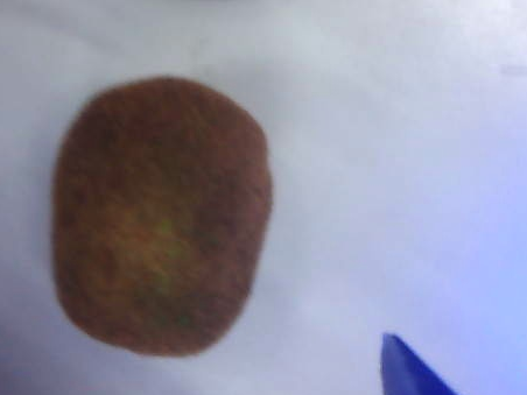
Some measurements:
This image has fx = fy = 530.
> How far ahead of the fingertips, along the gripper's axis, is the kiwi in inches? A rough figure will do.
I'd say 1 in.
